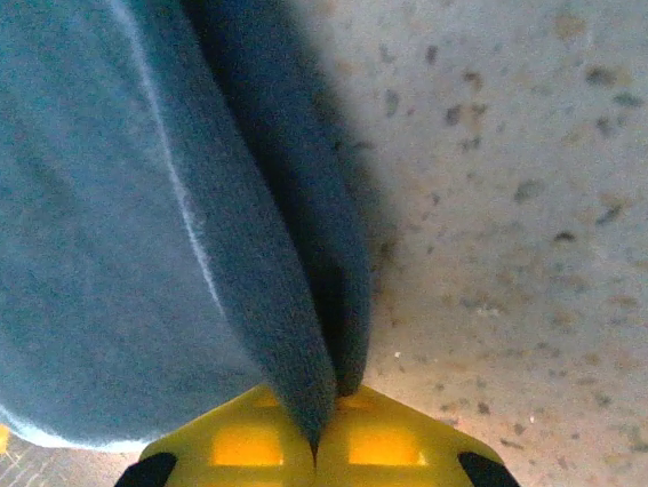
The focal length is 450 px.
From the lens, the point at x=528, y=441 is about 3.3 inches away.
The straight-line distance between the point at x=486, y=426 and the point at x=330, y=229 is 2.0 inches.
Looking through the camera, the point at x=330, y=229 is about 2.7 inches away.
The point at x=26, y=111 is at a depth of 3.2 inches.
